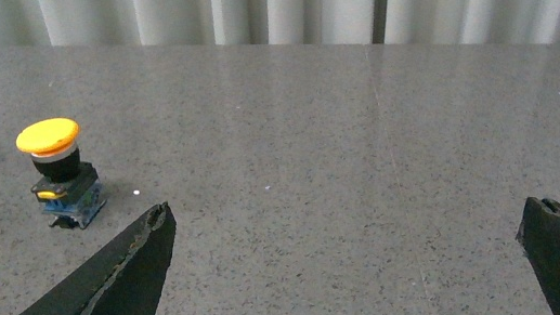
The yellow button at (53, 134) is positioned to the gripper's left.
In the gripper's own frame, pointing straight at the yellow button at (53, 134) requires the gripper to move down.
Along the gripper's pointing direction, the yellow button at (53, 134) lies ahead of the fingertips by 0.173 metres.
